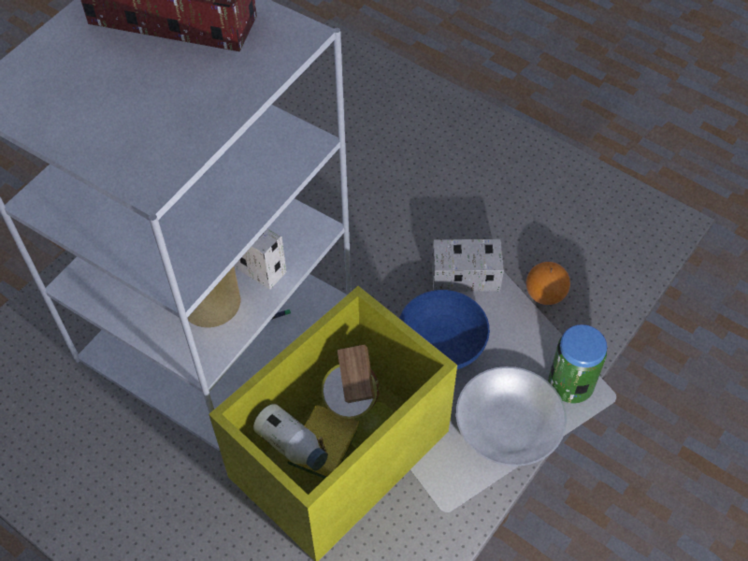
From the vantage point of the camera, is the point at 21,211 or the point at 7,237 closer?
the point at 21,211

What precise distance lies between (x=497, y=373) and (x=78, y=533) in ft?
2.33

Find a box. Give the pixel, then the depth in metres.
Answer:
(467, 265), 1.743 metres

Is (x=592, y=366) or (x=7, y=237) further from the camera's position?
(x=7, y=237)

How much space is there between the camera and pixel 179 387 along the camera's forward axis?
65.93 inches

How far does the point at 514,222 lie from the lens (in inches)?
74.00

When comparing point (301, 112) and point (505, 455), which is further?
point (301, 112)

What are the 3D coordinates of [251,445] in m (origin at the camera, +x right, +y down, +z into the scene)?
(-0.168, 0.227, 1.385)

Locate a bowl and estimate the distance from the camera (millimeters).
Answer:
(449, 323), 1746 millimeters

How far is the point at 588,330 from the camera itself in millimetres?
1587

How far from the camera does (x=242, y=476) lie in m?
1.51

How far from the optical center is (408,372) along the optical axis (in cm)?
156.9

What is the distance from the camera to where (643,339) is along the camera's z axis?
2.69 metres

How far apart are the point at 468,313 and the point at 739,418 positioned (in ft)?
3.82

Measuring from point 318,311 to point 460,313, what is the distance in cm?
24.7

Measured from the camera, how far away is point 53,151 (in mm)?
1160

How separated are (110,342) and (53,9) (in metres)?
2.10

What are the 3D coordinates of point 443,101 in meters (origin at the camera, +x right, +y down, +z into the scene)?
(0.142, -0.365, 2.054)

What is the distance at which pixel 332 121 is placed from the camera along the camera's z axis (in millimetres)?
2025
